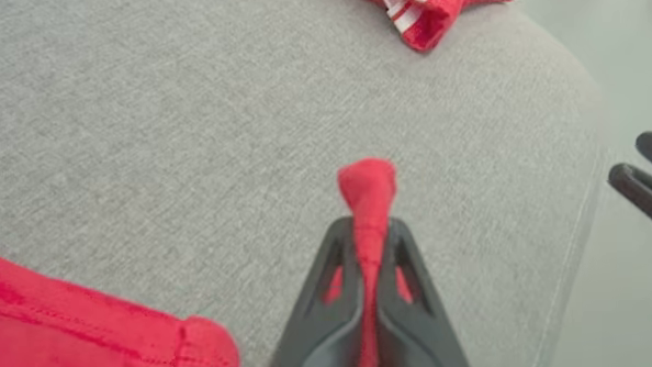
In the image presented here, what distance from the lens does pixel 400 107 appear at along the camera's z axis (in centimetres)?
31.6

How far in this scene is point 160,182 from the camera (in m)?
0.219

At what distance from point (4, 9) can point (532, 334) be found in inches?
11.74

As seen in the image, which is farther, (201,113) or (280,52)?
(280,52)

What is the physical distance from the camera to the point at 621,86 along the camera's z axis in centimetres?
157.7

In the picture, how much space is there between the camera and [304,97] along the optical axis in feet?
0.942

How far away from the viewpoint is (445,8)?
34.5cm

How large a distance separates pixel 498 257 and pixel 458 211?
32mm

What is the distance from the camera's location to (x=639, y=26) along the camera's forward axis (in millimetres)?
1927

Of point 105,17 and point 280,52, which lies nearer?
point 105,17

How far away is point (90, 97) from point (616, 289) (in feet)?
2.656

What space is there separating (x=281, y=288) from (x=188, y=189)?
2.21 inches

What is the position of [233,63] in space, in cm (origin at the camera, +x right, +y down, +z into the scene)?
(-4.8, -6.3, 28.3)

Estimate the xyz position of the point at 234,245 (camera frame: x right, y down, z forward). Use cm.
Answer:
(-3.6, 2.5, 21.3)

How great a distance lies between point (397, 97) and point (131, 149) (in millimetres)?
161

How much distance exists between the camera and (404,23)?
0.358 metres

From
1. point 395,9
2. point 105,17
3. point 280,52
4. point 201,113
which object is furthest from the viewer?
point 395,9

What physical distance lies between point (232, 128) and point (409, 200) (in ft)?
0.309

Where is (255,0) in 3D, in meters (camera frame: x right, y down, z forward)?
(-0.043, -0.111, 0.331)

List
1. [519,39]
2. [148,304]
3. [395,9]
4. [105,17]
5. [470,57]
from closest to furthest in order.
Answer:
[148,304], [105,17], [395,9], [470,57], [519,39]

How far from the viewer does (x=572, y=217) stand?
332mm

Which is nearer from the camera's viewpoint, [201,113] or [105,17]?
[201,113]

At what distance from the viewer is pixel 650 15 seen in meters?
2.028
